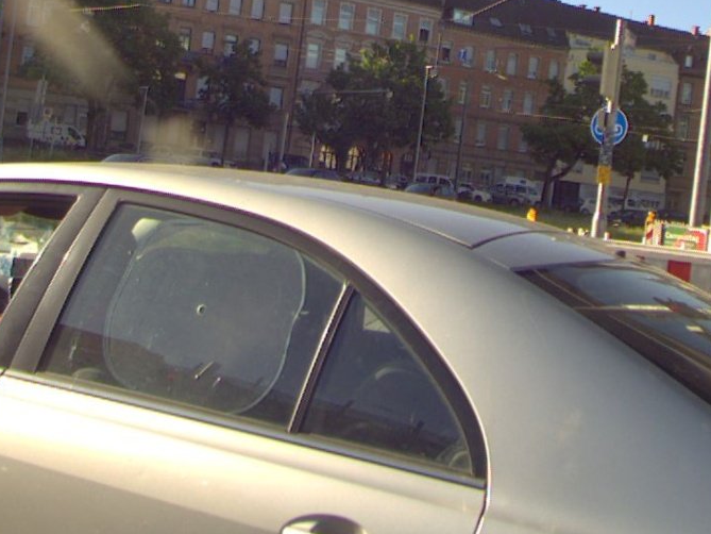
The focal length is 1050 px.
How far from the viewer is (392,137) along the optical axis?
77.4m

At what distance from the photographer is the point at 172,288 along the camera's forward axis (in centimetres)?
369

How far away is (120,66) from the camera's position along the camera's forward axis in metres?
61.6

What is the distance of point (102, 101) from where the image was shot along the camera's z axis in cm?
6946

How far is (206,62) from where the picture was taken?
67.8 m

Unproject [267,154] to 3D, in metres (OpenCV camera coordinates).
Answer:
(-6.06, -7.34, 69.74)

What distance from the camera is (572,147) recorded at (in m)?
79.4

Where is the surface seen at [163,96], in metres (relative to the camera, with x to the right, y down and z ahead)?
(-12.73, -10.78, 67.37)

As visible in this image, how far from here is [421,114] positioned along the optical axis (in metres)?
71.7

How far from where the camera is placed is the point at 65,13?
63444 millimetres

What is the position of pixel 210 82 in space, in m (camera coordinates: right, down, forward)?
(-9.72, -11.79, 68.18)

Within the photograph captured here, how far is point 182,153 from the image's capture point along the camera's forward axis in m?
71.6
